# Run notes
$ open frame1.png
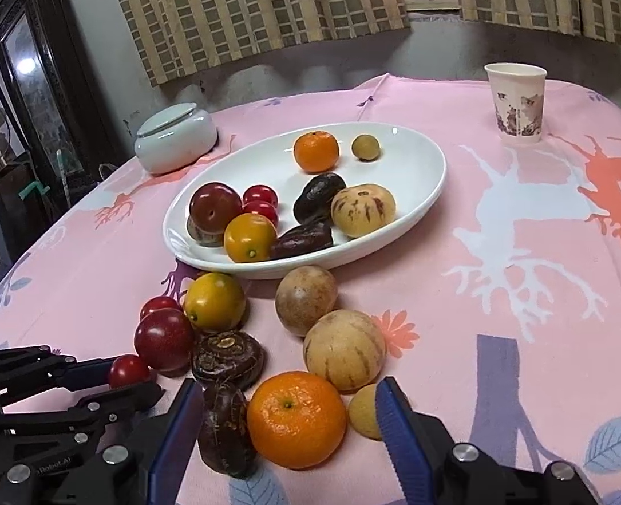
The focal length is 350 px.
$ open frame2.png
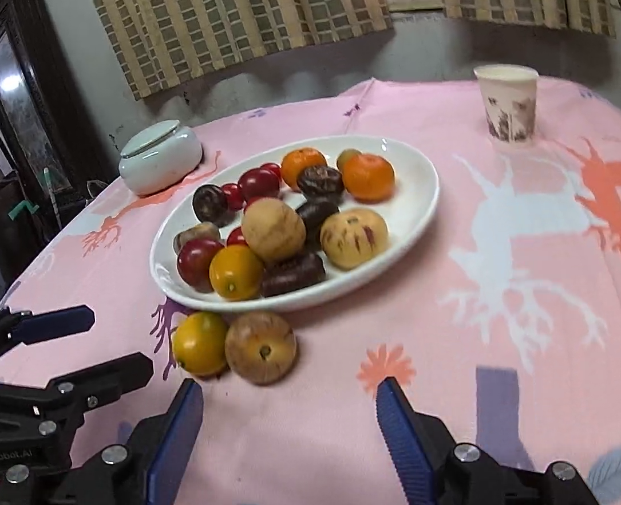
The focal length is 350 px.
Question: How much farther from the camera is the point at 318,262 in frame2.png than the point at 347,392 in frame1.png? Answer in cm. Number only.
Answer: 6

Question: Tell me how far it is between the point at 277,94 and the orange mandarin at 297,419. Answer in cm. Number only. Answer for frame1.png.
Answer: 116

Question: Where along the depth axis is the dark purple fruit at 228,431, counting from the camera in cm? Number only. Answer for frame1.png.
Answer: 13

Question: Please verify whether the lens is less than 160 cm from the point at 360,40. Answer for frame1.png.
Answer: yes

